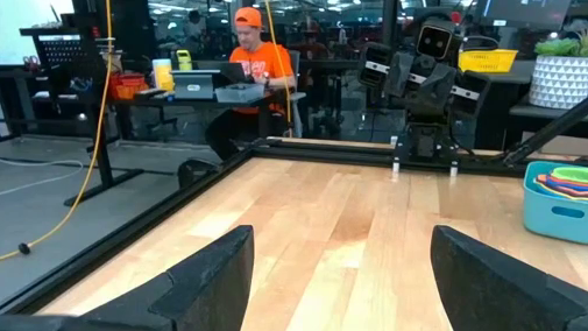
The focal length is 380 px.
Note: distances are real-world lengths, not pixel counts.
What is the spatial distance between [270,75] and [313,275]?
258.9cm

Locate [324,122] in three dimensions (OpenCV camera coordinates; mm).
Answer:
(285, -396, 3540)

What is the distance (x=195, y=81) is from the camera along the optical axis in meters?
2.225

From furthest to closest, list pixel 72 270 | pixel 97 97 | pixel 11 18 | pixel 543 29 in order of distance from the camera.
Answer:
1. pixel 11 18
2. pixel 97 97
3. pixel 543 29
4. pixel 72 270

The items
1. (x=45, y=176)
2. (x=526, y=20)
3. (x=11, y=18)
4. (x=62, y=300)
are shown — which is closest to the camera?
(x=62, y=300)

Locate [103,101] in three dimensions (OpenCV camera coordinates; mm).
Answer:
(-1134, -377, 2276)

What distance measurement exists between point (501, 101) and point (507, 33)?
0.239 meters

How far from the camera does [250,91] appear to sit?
2209 millimetres

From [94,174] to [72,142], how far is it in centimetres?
134.5

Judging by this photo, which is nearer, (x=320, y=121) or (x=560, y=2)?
(x=560, y=2)

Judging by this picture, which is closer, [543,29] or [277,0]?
[543,29]

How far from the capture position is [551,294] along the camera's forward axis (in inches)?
2.51

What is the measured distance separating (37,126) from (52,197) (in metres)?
2.126

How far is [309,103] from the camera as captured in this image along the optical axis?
3504 mm

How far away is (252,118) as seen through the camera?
2739mm

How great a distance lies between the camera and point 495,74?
3.446ft

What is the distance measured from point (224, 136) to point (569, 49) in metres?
2.411

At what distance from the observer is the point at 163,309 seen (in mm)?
60

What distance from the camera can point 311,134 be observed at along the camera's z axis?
3558mm

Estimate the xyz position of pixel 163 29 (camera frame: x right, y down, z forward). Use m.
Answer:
(-1.332, -1.387, 3.917)

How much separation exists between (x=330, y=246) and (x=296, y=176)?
0.884 ft

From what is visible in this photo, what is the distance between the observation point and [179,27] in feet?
12.764

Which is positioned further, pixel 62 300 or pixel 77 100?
pixel 77 100
